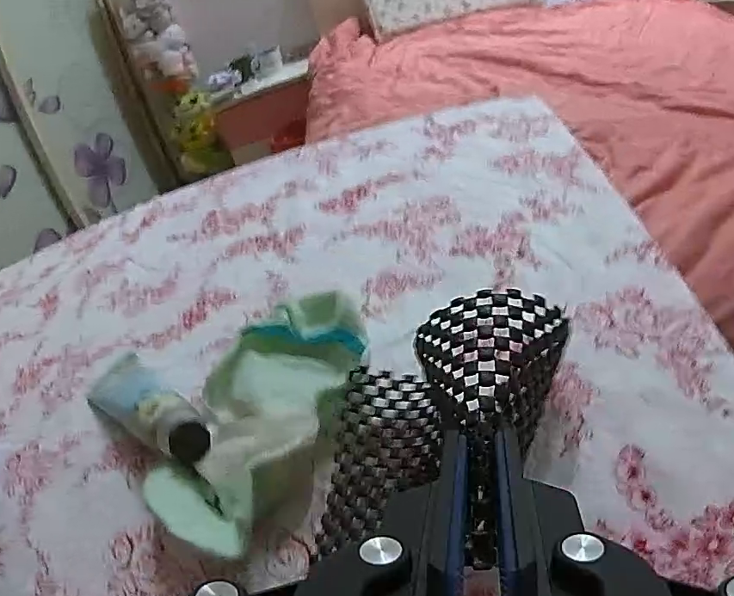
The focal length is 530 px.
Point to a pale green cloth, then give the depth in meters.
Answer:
[260, 419], 0.184 meters

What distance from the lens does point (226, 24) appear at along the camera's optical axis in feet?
6.580

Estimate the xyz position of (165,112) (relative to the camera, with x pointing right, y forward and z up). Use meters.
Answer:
(-0.913, 2.123, 0.798)

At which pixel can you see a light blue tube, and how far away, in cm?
(148, 414), 19.2 cm

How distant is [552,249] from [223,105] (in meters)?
1.946

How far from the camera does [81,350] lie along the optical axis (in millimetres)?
297

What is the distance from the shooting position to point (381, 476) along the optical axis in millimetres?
149

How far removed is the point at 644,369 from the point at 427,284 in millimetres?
106

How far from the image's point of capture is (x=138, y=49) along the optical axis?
186.4cm

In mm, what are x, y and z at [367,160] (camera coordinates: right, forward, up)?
(-1, 364, 96)

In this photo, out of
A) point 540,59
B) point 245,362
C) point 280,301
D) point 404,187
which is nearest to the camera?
point 245,362

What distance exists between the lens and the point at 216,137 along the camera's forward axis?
211.7 centimetres

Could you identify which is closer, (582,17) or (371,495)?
(371,495)

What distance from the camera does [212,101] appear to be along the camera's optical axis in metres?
1.929

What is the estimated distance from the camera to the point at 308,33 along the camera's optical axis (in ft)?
6.747

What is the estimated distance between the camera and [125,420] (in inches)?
8.35

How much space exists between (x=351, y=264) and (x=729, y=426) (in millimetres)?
190

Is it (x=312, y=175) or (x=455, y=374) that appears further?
(x=312, y=175)

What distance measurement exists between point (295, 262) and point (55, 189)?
1624 mm
